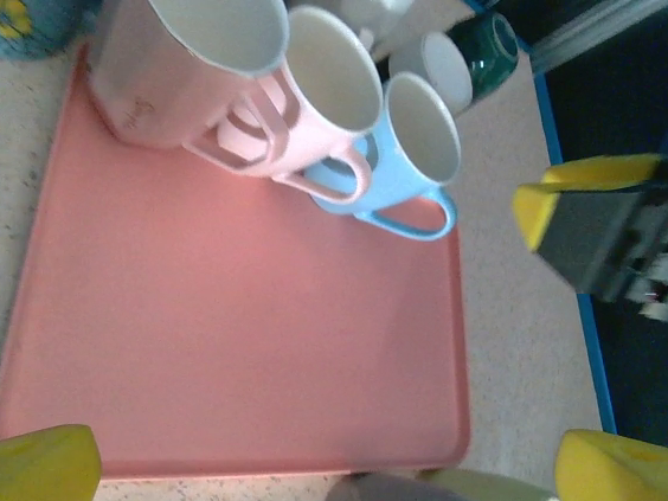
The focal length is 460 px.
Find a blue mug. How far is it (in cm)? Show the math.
Position in the image: (419, 132)
Endpoints: (375, 224), (448, 111)
Size in pixels = sqrt((448 - 375)**2 + (224 - 111)**2) = 135 px
Actual size ~ 10.2 cm
Distance from the camera = focal length * actual size / size in pixels = 460 * 10.2 / 135 = 34.8 cm
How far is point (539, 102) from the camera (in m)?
0.791
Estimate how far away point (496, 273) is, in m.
0.553
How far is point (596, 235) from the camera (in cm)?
23.1
